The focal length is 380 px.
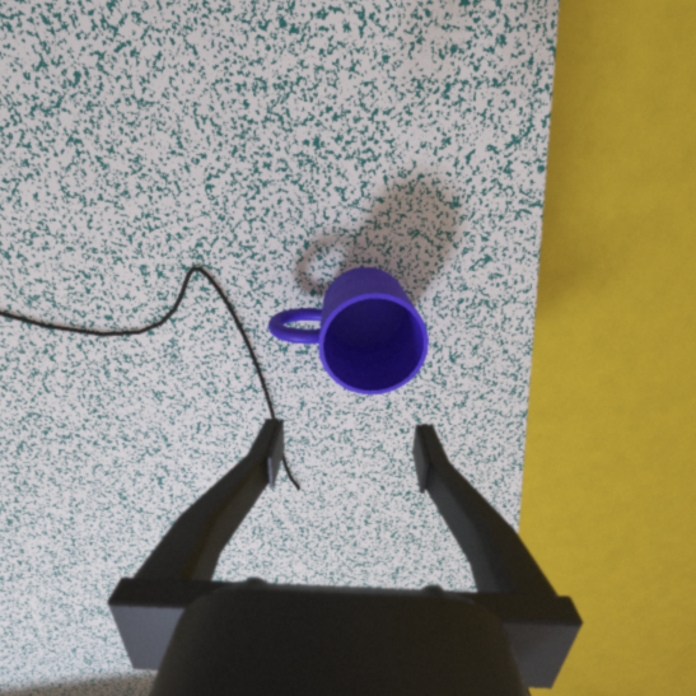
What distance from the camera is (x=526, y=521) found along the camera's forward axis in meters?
1.411

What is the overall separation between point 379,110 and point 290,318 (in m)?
0.154

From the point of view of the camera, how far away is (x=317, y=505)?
1.294ft

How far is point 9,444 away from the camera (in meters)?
0.352

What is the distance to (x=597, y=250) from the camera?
3.330ft

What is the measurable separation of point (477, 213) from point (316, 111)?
5.31 inches

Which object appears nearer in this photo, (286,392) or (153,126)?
(153,126)

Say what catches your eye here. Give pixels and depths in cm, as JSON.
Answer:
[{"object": "mug", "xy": [361, 332], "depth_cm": 31.4}]

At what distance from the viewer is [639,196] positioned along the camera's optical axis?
964mm

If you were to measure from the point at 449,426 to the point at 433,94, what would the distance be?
26.9 cm

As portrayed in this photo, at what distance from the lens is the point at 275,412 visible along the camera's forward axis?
347mm

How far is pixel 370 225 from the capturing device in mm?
284

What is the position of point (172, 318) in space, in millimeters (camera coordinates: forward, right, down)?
(308, -144, -24)

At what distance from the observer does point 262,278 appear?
29.7cm

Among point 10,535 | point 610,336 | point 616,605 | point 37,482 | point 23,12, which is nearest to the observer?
point 23,12

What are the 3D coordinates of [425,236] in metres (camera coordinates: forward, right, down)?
(0.289, 0.059, -0.085)

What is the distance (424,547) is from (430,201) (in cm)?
36.5

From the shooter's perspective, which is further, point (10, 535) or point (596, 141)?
point (596, 141)
